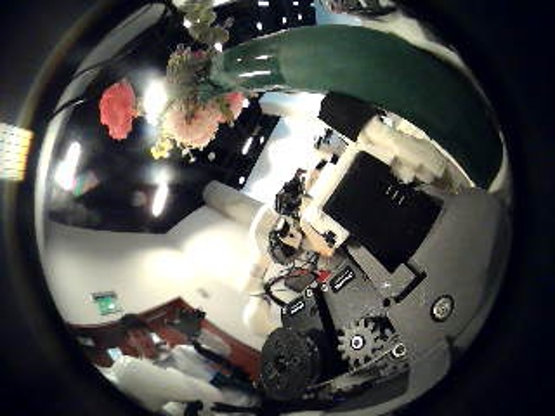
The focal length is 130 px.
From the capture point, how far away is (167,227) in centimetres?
246.6

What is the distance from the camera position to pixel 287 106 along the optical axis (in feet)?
11.142

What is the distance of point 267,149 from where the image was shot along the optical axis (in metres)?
4.520

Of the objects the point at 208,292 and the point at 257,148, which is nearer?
the point at 208,292

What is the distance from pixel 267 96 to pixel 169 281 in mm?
5411

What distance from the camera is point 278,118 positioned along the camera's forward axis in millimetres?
4571

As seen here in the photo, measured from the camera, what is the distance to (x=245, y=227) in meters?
2.980

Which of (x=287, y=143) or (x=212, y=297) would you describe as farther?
(x=287, y=143)

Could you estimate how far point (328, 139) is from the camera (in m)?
4.019

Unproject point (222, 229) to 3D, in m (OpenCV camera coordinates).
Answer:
(-1.127, 0.547, 2.740)

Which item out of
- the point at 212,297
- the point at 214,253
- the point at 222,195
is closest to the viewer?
the point at 212,297

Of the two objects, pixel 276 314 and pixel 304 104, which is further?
pixel 304 104

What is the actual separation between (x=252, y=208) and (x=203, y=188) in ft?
5.025

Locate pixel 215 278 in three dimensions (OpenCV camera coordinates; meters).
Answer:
(-0.907, 1.146, 1.767)

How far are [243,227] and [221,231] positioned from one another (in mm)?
529

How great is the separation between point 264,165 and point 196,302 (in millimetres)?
4223

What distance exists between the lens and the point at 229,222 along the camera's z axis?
2.987 metres

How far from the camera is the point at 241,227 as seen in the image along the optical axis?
2955 mm

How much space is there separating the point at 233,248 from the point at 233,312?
1.200 meters

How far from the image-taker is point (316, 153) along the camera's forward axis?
13.691 ft

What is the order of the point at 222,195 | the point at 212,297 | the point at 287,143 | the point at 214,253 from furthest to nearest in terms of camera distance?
the point at 287,143 → the point at 222,195 → the point at 214,253 → the point at 212,297

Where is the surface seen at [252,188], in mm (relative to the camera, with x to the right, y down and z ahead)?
(-755, -586, 4490)

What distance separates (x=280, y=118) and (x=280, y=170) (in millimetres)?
2247
